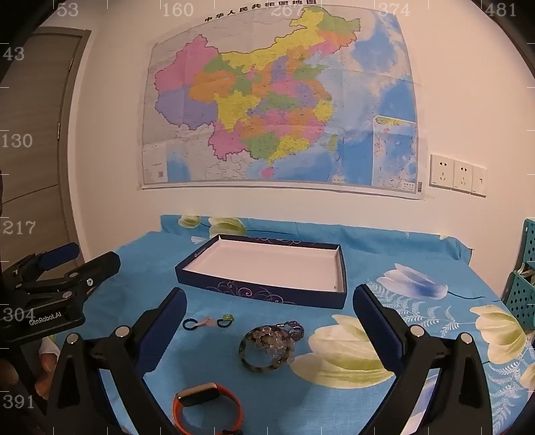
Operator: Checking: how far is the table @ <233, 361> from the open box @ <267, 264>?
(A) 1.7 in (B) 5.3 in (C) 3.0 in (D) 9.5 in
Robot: (D) 9.5 in
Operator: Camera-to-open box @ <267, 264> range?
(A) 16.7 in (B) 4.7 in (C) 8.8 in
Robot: (A) 16.7 in
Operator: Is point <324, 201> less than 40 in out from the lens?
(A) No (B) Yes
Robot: (B) Yes
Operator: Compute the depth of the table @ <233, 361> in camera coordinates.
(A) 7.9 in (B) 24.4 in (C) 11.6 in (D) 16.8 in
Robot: (A) 7.9 in
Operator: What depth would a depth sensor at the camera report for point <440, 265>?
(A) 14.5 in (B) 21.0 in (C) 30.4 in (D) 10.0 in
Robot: (A) 14.5 in
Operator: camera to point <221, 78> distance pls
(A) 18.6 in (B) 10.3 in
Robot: (A) 18.6 in
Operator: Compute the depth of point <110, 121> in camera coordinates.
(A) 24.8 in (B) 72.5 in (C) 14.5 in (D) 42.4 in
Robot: (A) 24.8 in
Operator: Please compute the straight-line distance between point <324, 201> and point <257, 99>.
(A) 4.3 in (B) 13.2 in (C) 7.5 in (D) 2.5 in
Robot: (B) 13.2 in
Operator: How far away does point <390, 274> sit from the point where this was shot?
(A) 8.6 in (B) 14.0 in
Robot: (B) 14.0 in
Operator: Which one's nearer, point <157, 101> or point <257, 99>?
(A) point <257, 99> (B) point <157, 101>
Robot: (A) point <257, 99>
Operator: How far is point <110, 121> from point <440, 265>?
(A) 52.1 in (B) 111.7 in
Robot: (A) 52.1 in
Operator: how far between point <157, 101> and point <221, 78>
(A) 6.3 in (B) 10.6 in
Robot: (B) 10.6 in
